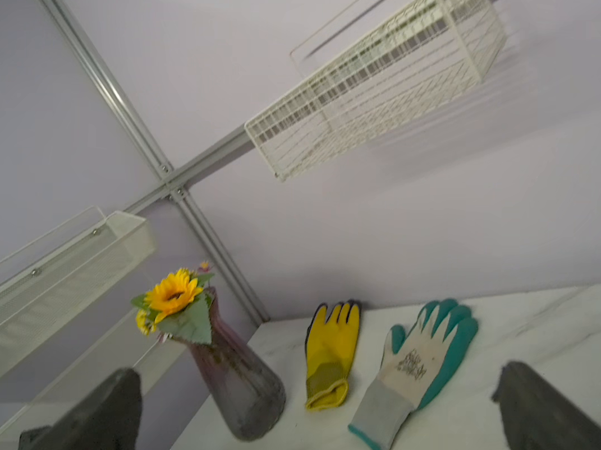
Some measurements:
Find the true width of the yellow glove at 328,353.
82 millimetres
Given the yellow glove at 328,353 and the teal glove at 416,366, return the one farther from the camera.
the yellow glove
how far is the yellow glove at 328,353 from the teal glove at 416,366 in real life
165 millimetres
